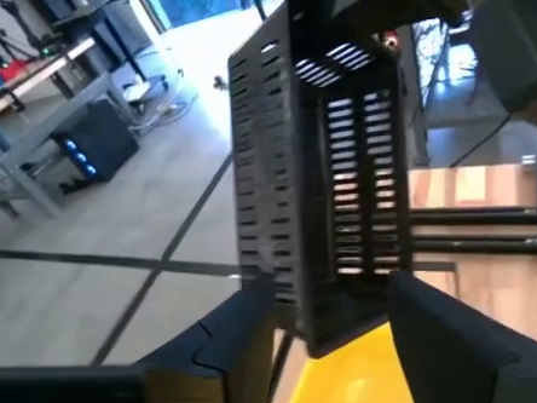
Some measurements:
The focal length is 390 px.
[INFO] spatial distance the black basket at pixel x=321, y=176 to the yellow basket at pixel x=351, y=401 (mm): 291
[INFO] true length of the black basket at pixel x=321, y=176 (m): 0.15
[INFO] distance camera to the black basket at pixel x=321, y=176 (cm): 26
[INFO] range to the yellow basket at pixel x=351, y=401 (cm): 43
